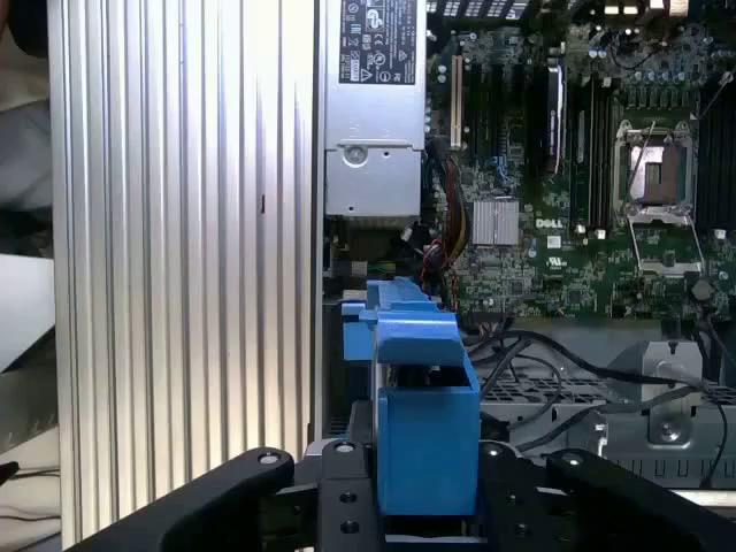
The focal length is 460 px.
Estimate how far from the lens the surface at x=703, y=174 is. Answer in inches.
The depth is 17.2 in.
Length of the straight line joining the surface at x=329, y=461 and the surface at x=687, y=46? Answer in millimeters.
Roughly 532 mm in a straight line.
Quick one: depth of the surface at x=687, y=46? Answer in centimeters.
Roughly 43.6 cm from the viewpoint.
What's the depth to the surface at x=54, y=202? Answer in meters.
It's 0.462 m away.
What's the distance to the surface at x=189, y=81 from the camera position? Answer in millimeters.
Roughly 458 mm from the viewpoint.
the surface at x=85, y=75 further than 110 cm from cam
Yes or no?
No
